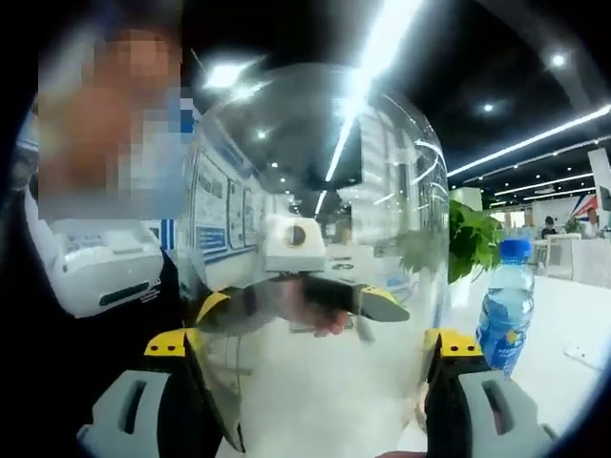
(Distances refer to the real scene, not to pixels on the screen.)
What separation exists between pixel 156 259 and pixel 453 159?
4.733m

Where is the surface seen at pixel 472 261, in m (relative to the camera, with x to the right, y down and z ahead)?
(0.402, 0.067, 0.395)

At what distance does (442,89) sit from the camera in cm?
170.5

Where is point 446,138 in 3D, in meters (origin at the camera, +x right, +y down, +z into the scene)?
(2.376, -1.731, 2.745)

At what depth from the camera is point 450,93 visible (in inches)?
67.43

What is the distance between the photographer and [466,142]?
2628mm

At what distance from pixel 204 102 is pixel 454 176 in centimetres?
560.7

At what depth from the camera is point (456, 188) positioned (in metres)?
4.730

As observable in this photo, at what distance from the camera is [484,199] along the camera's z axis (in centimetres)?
464.5

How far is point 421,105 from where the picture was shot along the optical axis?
2174mm

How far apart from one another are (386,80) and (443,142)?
1801mm

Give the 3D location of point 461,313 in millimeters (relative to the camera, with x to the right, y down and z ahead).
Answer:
(417, 220, 427)

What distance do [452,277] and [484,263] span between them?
103 mm

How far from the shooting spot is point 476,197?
15.263 ft

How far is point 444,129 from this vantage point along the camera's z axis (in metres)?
2.526

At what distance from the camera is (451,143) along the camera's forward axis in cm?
283.4
